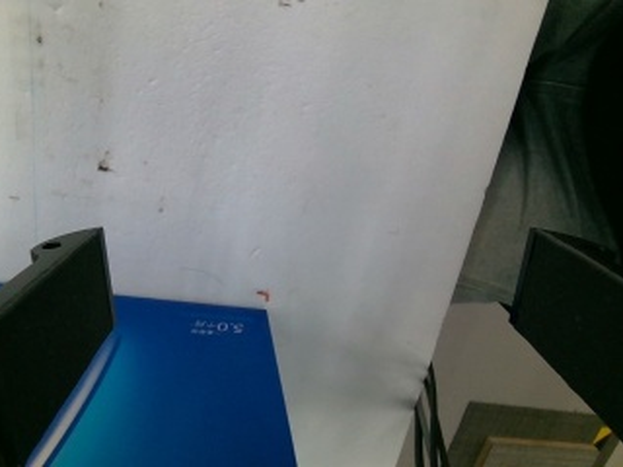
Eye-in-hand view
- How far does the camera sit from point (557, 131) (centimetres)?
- 41.6 cm
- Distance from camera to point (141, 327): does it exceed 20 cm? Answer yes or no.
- yes
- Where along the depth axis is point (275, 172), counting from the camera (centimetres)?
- 27.3 cm
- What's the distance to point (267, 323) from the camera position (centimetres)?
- 28.6 cm
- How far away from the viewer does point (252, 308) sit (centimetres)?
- 30.1 cm
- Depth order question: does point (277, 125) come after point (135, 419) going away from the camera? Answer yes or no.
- yes
